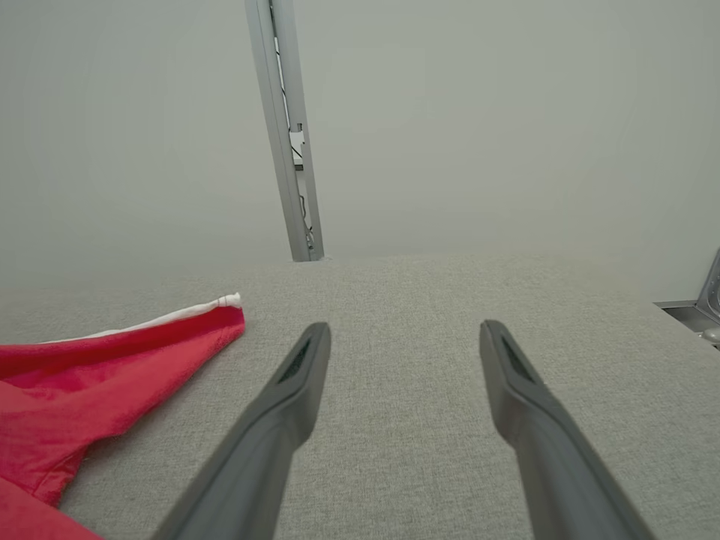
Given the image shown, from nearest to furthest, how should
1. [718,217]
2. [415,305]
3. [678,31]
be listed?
[415,305], [678,31], [718,217]

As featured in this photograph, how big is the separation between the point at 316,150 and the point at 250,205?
167 millimetres

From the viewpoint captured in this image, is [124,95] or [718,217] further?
[718,217]

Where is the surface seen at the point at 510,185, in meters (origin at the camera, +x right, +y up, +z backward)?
(0.311, 0.175, -0.749)

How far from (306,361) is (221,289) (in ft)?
1.151

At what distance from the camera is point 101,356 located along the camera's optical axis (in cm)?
28.8

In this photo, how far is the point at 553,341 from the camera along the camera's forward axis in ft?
0.970

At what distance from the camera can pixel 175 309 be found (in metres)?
0.376

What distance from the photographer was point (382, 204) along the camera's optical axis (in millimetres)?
767

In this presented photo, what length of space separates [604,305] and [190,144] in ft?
2.321

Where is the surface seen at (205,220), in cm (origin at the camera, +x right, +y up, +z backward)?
(-29.9, 9.6, -76.5)

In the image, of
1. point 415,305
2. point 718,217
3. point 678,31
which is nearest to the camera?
point 415,305

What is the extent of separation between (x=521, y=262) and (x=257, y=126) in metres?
0.520

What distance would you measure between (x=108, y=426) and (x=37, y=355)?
0.365ft

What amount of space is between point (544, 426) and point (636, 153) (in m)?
0.887

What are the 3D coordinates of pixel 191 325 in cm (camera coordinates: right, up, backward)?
(-13.3, -4.5, -30.6)

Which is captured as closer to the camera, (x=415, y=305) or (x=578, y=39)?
(x=415, y=305)

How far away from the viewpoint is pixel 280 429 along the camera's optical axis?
0.243 feet

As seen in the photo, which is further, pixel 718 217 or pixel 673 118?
pixel 718 217

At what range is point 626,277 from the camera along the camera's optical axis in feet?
2.734

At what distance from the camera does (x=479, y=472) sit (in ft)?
0.635

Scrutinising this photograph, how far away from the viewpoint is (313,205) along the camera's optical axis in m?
0.769

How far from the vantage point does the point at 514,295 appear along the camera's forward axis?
370 millimetres
